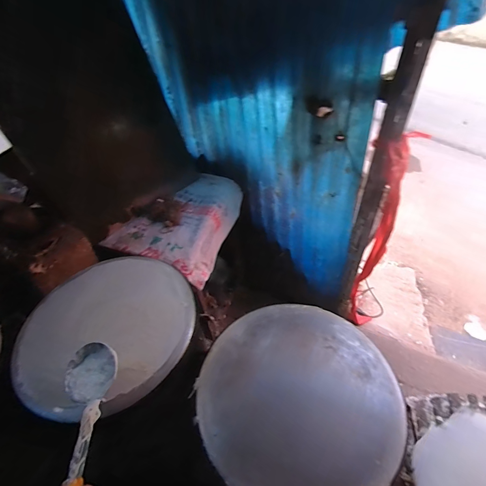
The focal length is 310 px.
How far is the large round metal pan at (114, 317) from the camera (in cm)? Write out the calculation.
Edges: (14, 342), (190, 342)
Actual size ≈ 38.1 cm
Size in the image = 190 − 14 = 176 px
Depth = focal length × actual size / size in the image = 310 × 38.1 / 176 = 67.1 cm
